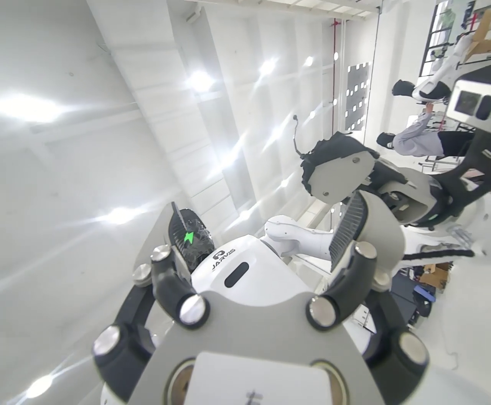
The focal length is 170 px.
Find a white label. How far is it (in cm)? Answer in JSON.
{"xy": [222, 379], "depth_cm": 4.8}
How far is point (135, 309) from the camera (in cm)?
7.4
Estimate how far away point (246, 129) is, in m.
3.683
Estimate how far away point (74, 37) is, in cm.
188.0
